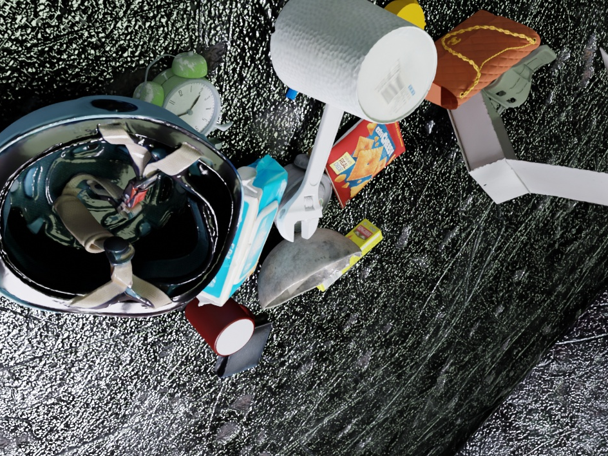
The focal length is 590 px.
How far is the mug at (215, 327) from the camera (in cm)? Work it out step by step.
Edge pixels: (185, 317), (254, 317)
Real span ≈ 10.5 cm
Span in pixels = 254 - 185 = 69 px
Depth = focal length · real span / span in pixels = 590 · 10.5 / 69 = 89.8 cm
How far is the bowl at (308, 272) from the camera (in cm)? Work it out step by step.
Edge pixels: (257, 290), (360, 248)
Real span ≈ 17.3 cm
Span in pixels = √((360 - 257)² + (290 - 248)²) = 111 px
Depth = focal length · real span / span in pixels = 590 · 17.3 / 111 = 92.0 cm
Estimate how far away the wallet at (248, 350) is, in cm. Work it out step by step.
Edge pixels: (271, 322), (220, 377)
Real span ≈ 13.0 cm
Span in pixels = √((271 - 220)² + (377 - 322)²) = 75 px
Depth = focal length · real span / span in pixels = 590 · 13.0 / 75 = 102.3 cm
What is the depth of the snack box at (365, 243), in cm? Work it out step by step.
Edge pixels: (317, 286), (380, 229)
Real span ≈ 15.0 cm
Span in pixels = √((380 - 317)² + (286 - 229)²) = 85 px
Depth = focal length · real span / span in pixels = 590 · 15.0 / 85 = 104.1 cm
